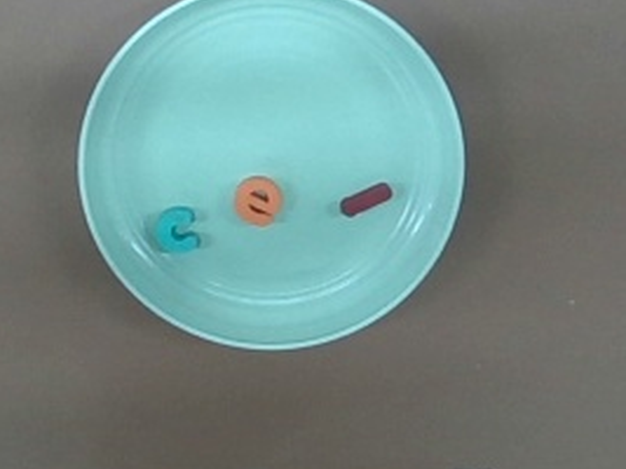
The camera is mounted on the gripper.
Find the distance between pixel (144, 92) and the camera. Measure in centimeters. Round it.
I'd estimate 46cm.
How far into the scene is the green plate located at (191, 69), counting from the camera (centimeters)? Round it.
Looks like 46cm.
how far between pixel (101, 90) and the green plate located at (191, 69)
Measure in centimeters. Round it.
Somewhere around 5cm.
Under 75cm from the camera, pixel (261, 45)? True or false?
true
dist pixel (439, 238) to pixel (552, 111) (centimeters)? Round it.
About 9cm apart.
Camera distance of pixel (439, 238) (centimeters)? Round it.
Depth: 48cm.
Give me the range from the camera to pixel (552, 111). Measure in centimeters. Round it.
Roughly 49cm from the viewpoint.
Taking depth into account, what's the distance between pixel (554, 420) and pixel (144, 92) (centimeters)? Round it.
About 31cm.
